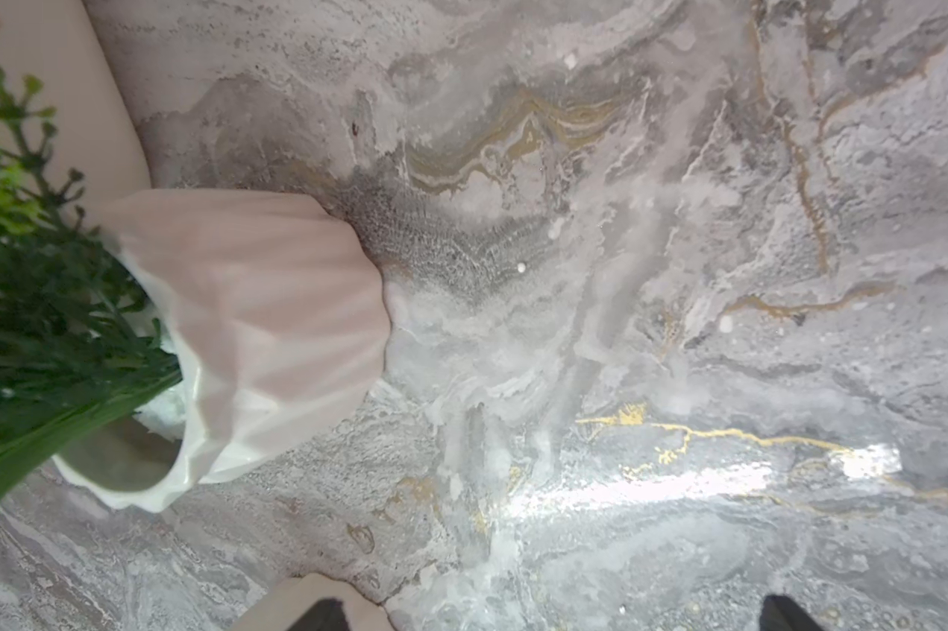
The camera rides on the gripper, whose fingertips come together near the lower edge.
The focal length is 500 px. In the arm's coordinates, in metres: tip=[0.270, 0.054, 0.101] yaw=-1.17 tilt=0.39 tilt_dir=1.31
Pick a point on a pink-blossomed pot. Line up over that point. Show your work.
Pink-blossomed pot: at (258, 278)
Spot straight below the gripper: (627, 434)
Gap right in the image ≈ -0.102 m
Gap up in the image ≈ 0.054 m
Image right, in the arm's axes = (cos(yaw), sin(yaw)) = (cos(-1.17), sin(-1.17)) = (0.390, -0.921)
Image up, in the arm's axes = (-sin(yaw), cos(yaw)) = (0.921, 0.390)
Move = gap right × image right + gap up × image up = -0.102 × (0.390, -0.921) + 0.054 × (0.921, 0.390) = (0.010, 0.115) m
New position = tip + move = (0.270, 0.054) + (0.010, 0.115) = (0.280, 0.169) m
Distance to move = √(0.010² + 0.115²) = 0.115 m
Lined up before the move (within 0.02 m)? 0.115 ≥ 0.02, so no
